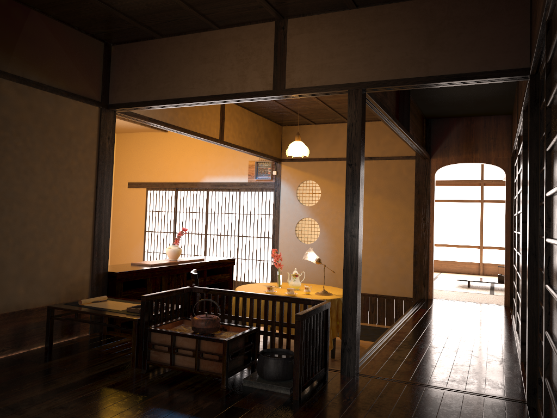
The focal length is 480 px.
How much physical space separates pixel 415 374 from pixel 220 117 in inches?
156

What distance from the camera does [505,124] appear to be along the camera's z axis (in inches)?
259

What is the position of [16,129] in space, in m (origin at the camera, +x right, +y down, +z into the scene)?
(-1.94, -0.48, 3.56)

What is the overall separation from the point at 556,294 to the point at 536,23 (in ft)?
5.45

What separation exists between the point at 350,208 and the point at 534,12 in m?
1.62

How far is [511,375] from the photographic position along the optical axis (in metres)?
3.45

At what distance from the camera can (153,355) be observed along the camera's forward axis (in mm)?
3244

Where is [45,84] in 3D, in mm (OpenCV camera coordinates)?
(-1829, -872, 3793)

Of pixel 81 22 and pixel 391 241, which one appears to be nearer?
pixel 81 22

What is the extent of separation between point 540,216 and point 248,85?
7.39 feet

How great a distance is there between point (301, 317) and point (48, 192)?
7.58ft

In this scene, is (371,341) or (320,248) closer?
(371,341)

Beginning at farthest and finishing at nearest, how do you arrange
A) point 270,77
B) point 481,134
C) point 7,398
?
point 481,134 > point 270,77 > point 7,398

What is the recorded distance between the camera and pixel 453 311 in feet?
19.5

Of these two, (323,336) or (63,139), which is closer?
(323,336)

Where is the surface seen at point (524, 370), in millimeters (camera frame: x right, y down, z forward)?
(1826, 1304, 3577)

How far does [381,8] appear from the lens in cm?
340

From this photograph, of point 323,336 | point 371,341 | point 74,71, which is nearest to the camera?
point 323,336

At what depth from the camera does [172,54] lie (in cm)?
413

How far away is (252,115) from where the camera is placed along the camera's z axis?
6974mm

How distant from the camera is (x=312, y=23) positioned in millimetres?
3609

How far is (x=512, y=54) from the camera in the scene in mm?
3033

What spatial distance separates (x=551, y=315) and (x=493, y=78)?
1.67m
